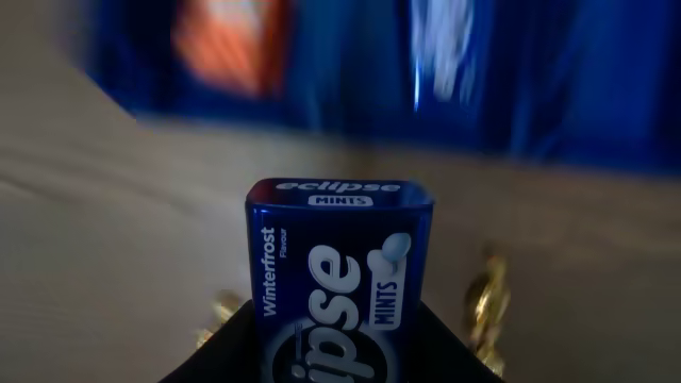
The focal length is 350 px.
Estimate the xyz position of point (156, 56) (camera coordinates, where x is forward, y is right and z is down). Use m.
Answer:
(0.170, -0.089, -0.068)

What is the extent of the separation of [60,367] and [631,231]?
1.264ft

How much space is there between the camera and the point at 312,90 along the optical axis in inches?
8.04

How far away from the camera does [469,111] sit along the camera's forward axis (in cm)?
20.5

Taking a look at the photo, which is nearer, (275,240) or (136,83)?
(275,240)

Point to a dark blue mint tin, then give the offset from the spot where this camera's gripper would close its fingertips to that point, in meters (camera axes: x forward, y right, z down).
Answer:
[341, 278], offset (-0.029, 0.000, -0.014)

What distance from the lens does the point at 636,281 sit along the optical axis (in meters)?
0.23

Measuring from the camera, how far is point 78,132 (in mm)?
220

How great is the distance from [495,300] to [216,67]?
21.5cm

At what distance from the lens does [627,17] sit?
0.663 ft

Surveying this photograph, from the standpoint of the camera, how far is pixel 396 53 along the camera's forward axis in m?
0.20

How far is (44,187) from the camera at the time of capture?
0.22 metres

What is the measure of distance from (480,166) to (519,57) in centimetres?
6.6

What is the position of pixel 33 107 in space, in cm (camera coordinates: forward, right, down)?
(21.9, -19.3, -5.5)

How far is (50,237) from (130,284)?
2.35 inches

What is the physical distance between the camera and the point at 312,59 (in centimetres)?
20.1

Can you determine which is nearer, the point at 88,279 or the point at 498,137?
the point at 498,137

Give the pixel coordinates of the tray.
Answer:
(553, 86)

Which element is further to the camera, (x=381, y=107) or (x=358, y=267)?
(x=381, y=107)
